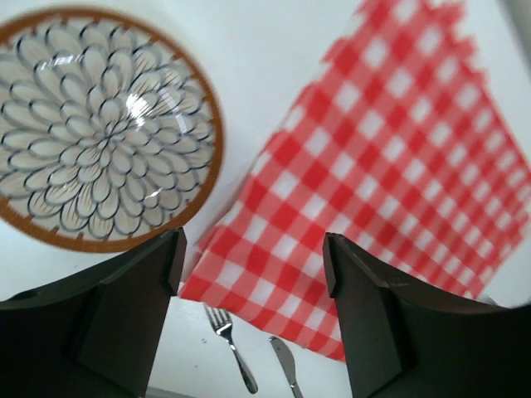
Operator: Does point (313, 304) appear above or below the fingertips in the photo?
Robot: Below.
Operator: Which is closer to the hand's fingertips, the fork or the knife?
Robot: The fork.
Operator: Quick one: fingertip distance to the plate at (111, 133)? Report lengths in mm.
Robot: 215 mm.
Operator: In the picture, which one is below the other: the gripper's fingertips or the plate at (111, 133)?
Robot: The gripper's fingertips.
